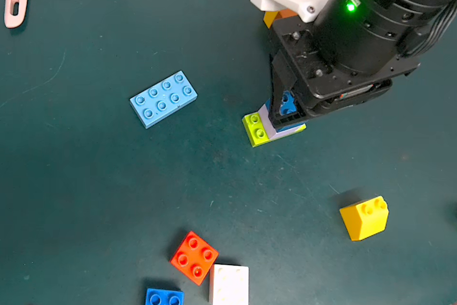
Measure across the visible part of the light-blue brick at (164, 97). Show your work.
Physical size ≈ 6.2 cm
Endpoints: (137, 114), (189, 82)
Size in the image = √((189 − 137)² + (114 − 82)²) = 61 px
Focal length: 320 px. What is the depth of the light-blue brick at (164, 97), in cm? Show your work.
Distance = focal length × physical size ÷ size in the image = 320 × 6.2 ÷ 61 = 32.5 cm
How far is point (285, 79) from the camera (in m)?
0.254
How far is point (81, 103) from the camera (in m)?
0.320
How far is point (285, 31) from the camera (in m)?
0.252
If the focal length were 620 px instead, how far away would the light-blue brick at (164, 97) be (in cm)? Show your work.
Distance = focal length × physical size ÷ size in the image = 620 × 6.2 ÷ 61 = 63.0 cm
